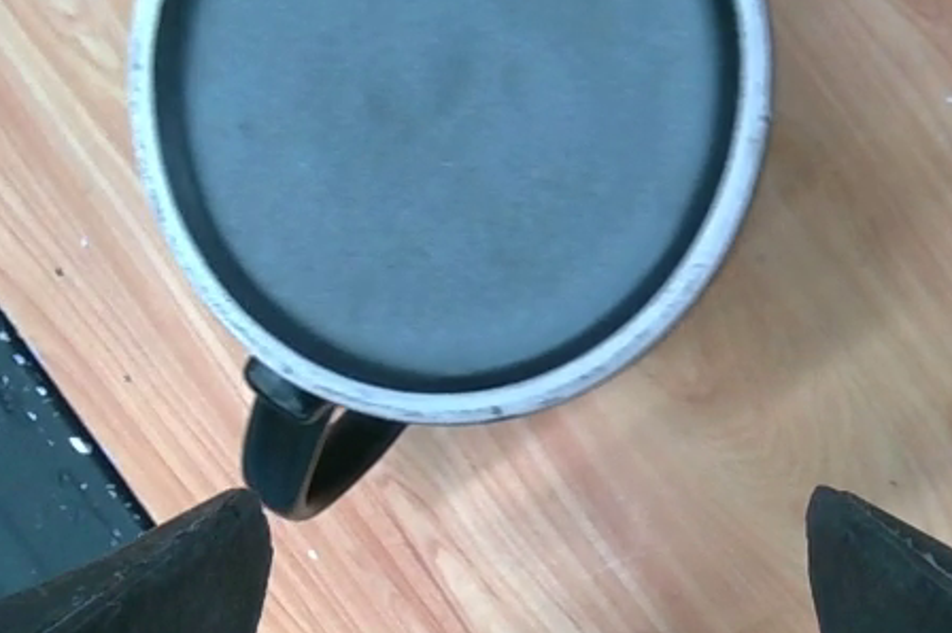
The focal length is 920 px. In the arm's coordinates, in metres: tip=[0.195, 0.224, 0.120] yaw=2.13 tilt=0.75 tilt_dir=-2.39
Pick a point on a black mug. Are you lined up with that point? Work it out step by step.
Black mug: at (451, 77)
Going straight down, the gripper lands at: (592, 410)
Gap right in the image ≈ -0.006 m
Gap up in the image ≈ 0.069 m
Image right, in the arm's axes = (cos(yaw), sin(yaw)) = (cos(2.13), sin(2.13)) = (-0.531, 0.848)
Image up, in the arm's axes = (-sin(yaw), cos(yaw)) = (-0.848, -0.531)
Move = gap right × image right + gap up × image up = -0.006 × (-0.531, 0.848) + 0.069 × (-0.848, -0.531) = (-0.055, -0.042) m
Goal = tip + move = (0.195, 0.224) + (-0.055, -0.042) = (0.140, 0.182) m
Distance to move = √((-0.055)² + (-0.042)²) = 0.069 m
Lined up (within 0.02 m)? 0.069 ≥ 0.02, so no
